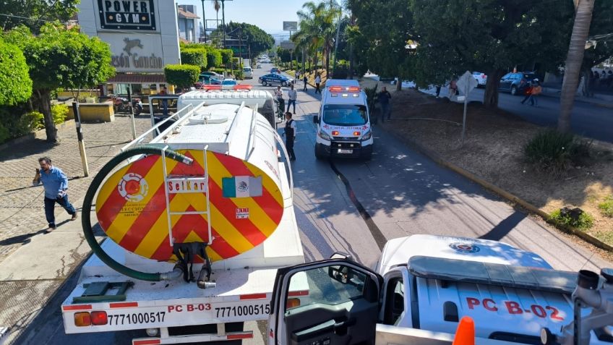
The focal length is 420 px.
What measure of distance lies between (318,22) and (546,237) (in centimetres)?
4053

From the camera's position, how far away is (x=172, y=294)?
13.5 feet

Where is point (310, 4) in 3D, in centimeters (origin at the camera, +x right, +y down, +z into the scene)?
(43, -1822, 4547)

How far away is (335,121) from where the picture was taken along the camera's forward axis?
555 inches

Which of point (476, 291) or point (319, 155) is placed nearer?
point (476, 291)

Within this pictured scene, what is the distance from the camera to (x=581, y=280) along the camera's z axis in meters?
2.21

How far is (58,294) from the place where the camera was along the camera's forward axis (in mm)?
6266

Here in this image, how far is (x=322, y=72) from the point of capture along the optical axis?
55625 millimetres

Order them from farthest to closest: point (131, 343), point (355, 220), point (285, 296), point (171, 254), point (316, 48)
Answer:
point (316, 48), point (355, 220), point (131, 343), point (171, 254), point (285, 296)

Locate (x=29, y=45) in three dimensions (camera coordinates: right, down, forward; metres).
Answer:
(-8.97, -4.10, 13.58)

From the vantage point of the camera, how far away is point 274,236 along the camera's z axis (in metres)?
5.04

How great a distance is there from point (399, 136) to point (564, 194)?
8.42m

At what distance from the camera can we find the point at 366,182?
11719 mm

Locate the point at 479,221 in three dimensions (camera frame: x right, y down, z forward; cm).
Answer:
(375, 106, 906)

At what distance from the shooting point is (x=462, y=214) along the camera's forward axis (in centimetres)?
945

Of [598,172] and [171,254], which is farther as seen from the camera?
[598,172]

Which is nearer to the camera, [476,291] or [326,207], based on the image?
[476,291]

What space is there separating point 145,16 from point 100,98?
6.41 m

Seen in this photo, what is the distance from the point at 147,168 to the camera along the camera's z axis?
4.04 metres

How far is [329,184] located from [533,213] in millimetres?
4986

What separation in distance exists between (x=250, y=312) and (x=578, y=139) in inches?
421

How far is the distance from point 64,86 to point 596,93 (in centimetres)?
2950

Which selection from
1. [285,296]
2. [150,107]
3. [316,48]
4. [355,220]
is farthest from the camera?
[316,48]
